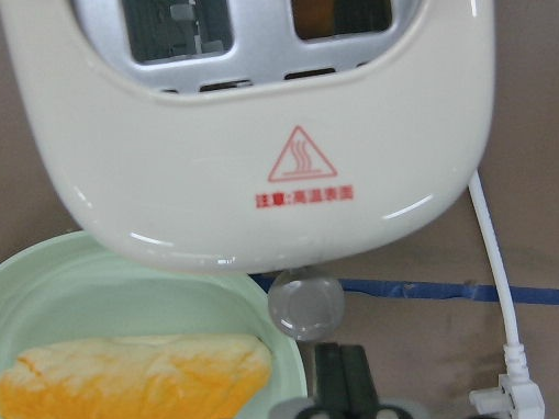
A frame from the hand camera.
1. Is the surface at (439, 282) farther from the camera than the surface at (275, 144), or is it the other way around?
A) the surface at (275, 144)
B) the surface at (439, 282)
B)
2. Estimate the camera's range to the surface at (269, 305).
A) 16.1 cm
B) 35.7 cm
C) 53.2 cm
D) 24.0 cm
A)
3. How far does the surface at (19, 381) lie from the point of view of this shot?
A) 55.9 cm
B) 26.5 cm
C) 12.6 cm
B)
4. Depth reading at the surface at (309, 226)?
A) 29.0 cm
B) 63.5 cm
C) 13.3 cm
D) 138.9 cm
C)
5. Quick one: depth of the surface at (502, 385)?
A) 14.8 cm
B) 30.5 cm
C) 21.3 cm
B)
